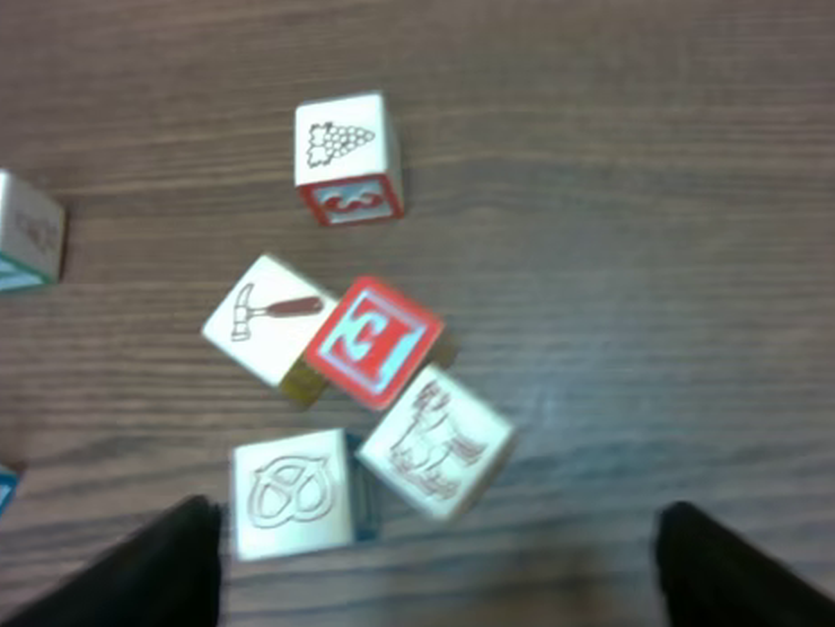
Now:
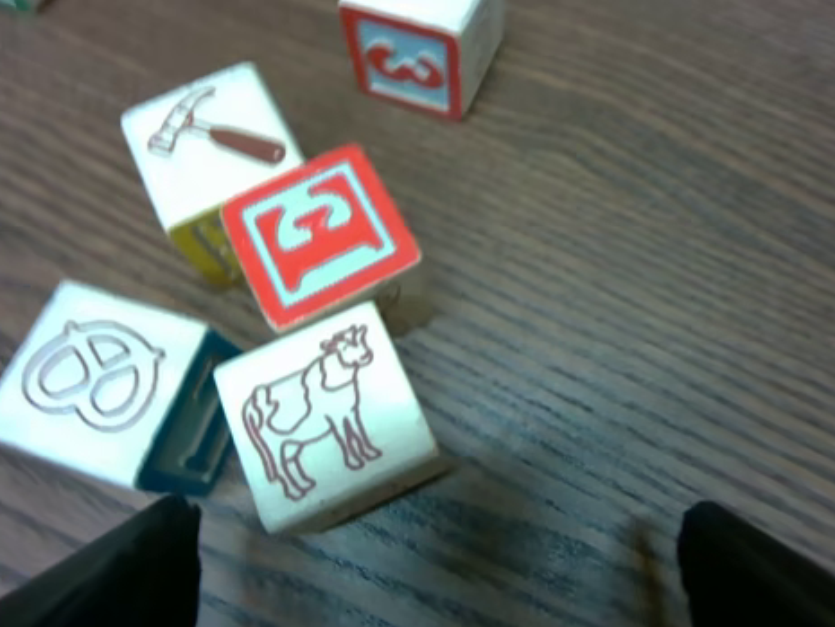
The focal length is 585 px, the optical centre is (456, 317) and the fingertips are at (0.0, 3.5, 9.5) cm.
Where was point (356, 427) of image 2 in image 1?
[461, 440]
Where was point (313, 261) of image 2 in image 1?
[380, 359]
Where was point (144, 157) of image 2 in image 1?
[232, 347]
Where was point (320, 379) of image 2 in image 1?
[425, 425]
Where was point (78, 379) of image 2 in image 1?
[283, 500]
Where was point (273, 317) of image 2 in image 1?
[374, 404]
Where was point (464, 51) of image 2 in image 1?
[390, 176]
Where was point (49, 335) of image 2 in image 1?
[248, 484]
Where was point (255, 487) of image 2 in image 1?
[424, 502]
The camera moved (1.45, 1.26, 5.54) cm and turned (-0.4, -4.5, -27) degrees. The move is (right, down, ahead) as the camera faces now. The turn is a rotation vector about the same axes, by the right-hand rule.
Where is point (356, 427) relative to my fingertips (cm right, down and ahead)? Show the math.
Same point in image 1: (461, 440)
Lens distortion: small
Without the rotation = (461, 440) rotated by (0.4, 4.5, 27) degrees = (450, 435)
Parallax in x = 450 - 356 = 94 px
Pixels from centre = 450 - 456 = -6 px
Depth = (focal length * move right - pixels from centre * move ahead) / parallax = (585 * 1.45 - (-6) * 5.54) / 94 = (848.25 - (-33.24)) / 94 = 881.49 / 94 = 9.4 cm
Right of the camera = (x - centre x) * depth / focal length = (356 - 456) * 9.4 / 585 = -1.6 cm
Down from the camera = (y - centre y) * depth / focal length = (427 - 317) * 9.4 / 585 = 1.8 cm
Offset = (right, down, depth) - fingertips = (-1.6, 1.8, 9.4) - (0.0, 3.5, 9.5) = (-1.6, -1.7, -0.1) cm
Between the fingers? maybe
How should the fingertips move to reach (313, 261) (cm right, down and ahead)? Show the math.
Same point in image 1: (380, 359)
Lens distortion: small
Without the rotation = (380, 359) rotated by (0.4, 4.5, 27) degrees = (415, 327)
Parallax in x = 415 - 313 = 102 px
Pixels from centre = 415 - 456 = -41 px
Depth = (focal length * move right - pixels from centre * move ahead) / parallax = (585 * 1.45 - (-41) * 5.54) / 102 = (848.25 - (-227.14)) / 102 = 1075.39 / 102 = 10.5 cm
Right of the camera = (x - centre x) * depth / focal length = (313 - 456) * 10.5 / 585 = -2.6 cm
Down from the camera = (y - centre y) * depth / focal length = (261 - 317) * 10.5 / 585 = -1.0 cm
Offset = (right, down, depth) - fingertips = (-2.6, -1.0, 10.5) - (0.0, 3.5, 9.5) = (-2.6, -4.5, 1.0) cm
Between the fingers? no
